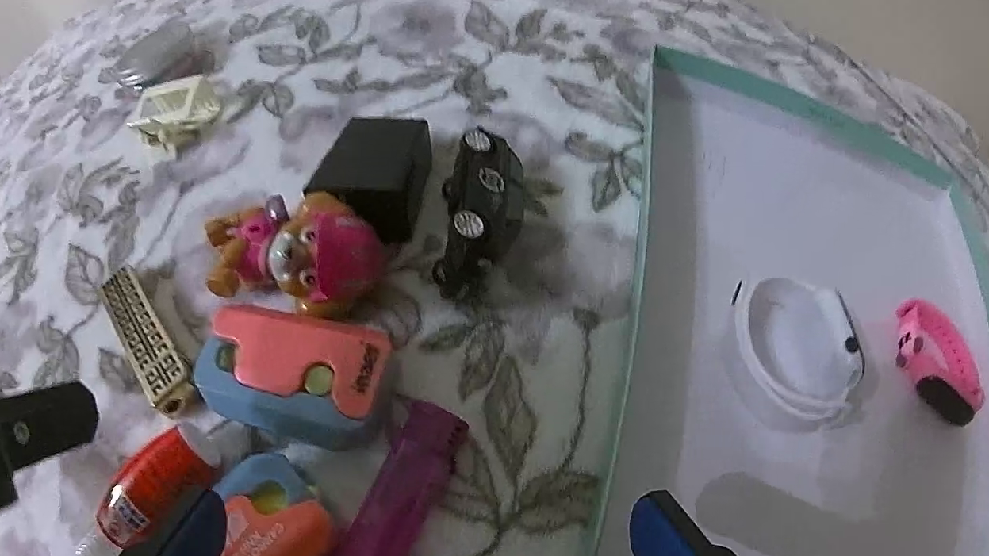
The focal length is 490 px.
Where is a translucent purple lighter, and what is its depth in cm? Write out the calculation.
Position in the image: (392, 527)
Opposite edges: (361, 508), (417, 537)
Apparent size = √((417 - 361)² + (537 - 508)²) = 63 px
Real size ≈ 1.9 cm
Distance from the camera = focal length × real size / apparent size = 490 × 1.9 / 63 = 14.8 cm
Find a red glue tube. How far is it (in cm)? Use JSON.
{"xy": [143, 488], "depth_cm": 14.1}
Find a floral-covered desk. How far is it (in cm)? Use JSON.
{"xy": [20, 202], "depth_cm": 26.5}
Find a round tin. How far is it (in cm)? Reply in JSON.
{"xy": [159, 51], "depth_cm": 27.0}
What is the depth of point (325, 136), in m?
0.23
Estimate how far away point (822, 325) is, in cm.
12.7
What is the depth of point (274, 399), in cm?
15.3
